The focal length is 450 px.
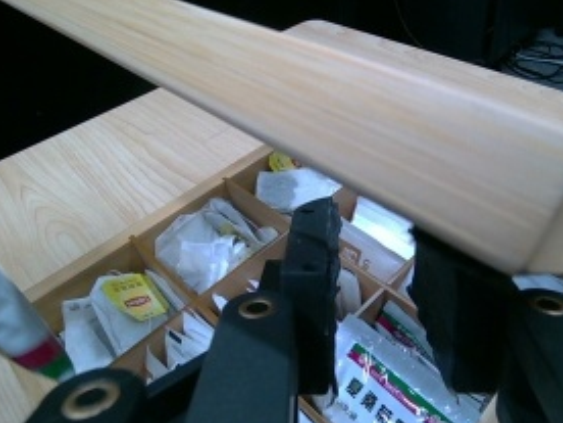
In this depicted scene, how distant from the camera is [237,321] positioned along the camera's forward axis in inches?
2.76

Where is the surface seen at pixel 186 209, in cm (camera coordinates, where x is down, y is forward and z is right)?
(-0.1, 29.0, -5.9)

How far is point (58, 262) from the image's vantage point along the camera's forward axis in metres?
0.38

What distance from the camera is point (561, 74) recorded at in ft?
6.24

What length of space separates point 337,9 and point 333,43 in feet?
4.22

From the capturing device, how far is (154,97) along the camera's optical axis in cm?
56.9

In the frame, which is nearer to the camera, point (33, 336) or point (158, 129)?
point (33, 336)

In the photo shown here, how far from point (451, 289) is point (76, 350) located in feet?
0.74

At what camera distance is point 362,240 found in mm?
253

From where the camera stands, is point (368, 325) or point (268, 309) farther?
point (368, 325)

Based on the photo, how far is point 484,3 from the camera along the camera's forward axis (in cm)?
174.9

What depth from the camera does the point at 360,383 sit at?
0.19m

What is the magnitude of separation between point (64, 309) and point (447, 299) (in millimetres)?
239

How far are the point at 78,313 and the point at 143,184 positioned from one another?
199mm

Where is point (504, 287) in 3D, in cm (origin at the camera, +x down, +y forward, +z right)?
(1.2, 6.9, 3.7)

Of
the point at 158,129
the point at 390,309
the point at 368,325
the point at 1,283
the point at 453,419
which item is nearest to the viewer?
the point at 1,283

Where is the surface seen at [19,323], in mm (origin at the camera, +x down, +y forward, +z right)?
(30, 127, -69)

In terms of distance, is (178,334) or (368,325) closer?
(368,325)

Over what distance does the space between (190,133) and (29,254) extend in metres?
0.19

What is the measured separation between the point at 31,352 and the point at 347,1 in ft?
6.29

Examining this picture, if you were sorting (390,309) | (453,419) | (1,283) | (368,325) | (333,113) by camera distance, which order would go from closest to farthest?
(333,113) → (1,283) → (453,419) → (368,325) → (390,309)

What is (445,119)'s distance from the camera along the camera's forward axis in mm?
52

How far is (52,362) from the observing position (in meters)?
0.14
